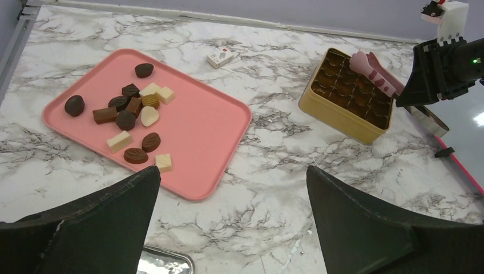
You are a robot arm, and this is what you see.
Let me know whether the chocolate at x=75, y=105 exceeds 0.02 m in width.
yes
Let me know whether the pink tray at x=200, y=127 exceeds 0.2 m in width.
yes
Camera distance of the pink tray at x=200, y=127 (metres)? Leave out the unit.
0.456
